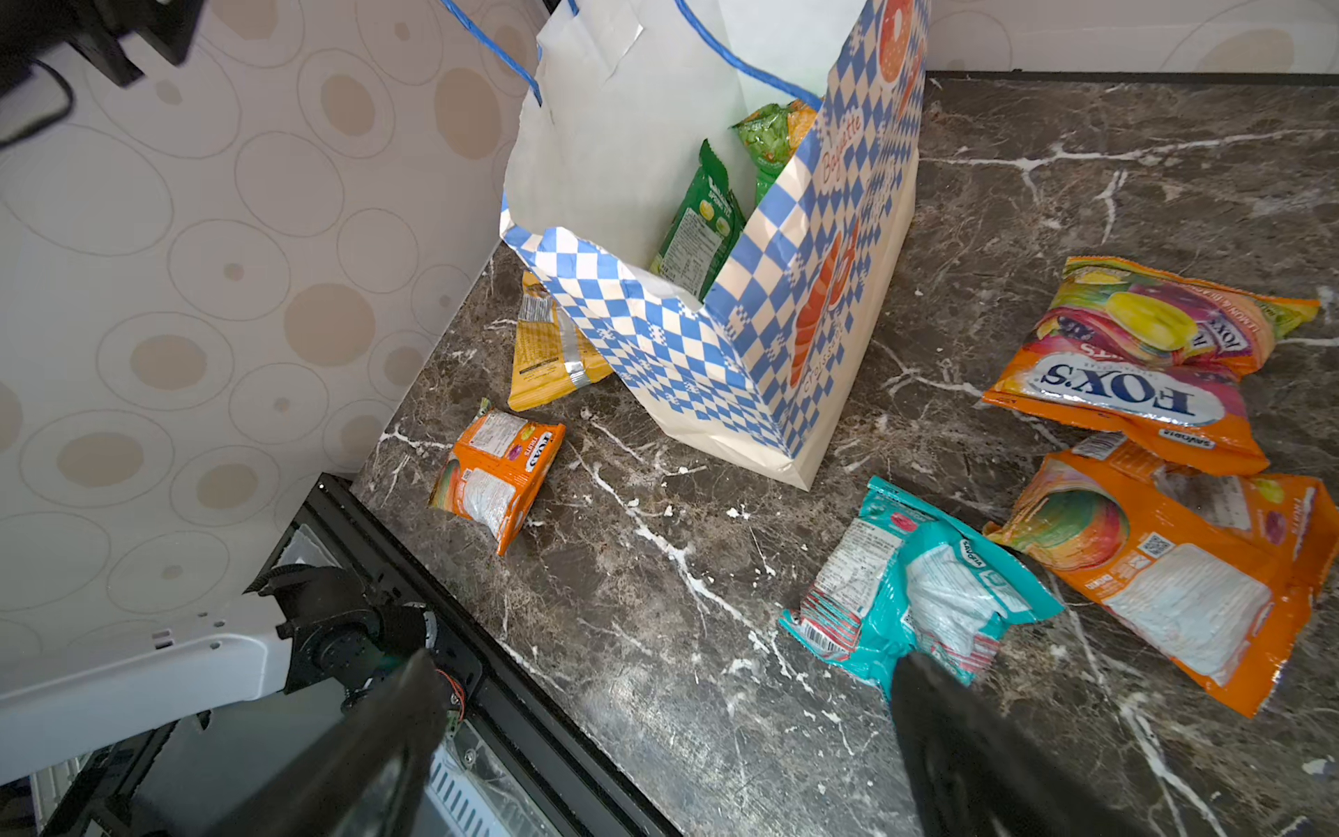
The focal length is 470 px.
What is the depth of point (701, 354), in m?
0.22
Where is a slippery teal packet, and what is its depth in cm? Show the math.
Pixel: (913, 585)
Edge pixels: (875, 684), (975, 531)
Span in the image = √((975 − 875)² + (684 − 531)²) = 183 px
True span ≈ 11.8 cm
Distance = focal length × true span ÷ span in the image = 470 × 11.8 ÷ 183 = 30.3 cm
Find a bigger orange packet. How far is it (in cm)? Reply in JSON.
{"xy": [1141, 350], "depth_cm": 31.8}
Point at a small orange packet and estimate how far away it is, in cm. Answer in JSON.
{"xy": [504, 451], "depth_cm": 50.1}
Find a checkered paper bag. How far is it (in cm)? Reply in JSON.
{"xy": [741, 364], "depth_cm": 21.3}
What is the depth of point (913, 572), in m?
0.32
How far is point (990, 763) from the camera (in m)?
0.07
